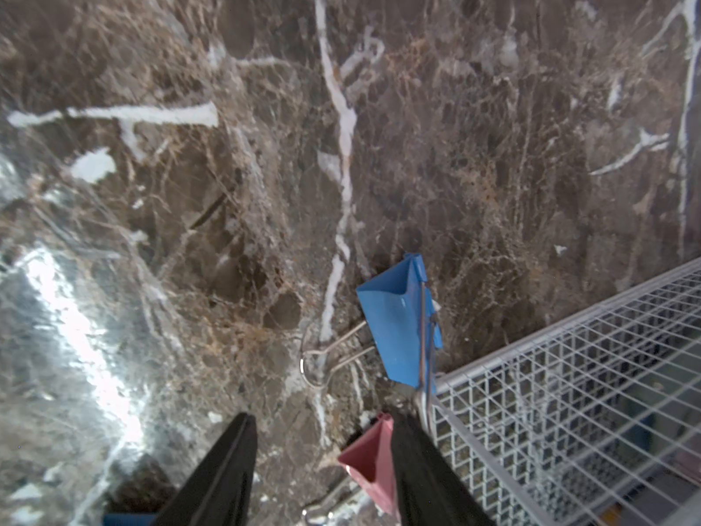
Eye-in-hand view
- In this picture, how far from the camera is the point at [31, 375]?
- Roughly 88 mm.
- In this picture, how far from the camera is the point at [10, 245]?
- Roughly 78 mm.
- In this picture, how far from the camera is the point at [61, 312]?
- Roughly 87 mm.
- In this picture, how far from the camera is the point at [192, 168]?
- Roughly 94 mm.
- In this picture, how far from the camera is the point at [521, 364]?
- Roughly 192 mm.
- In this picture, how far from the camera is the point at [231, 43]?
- Roughly 91 mm.
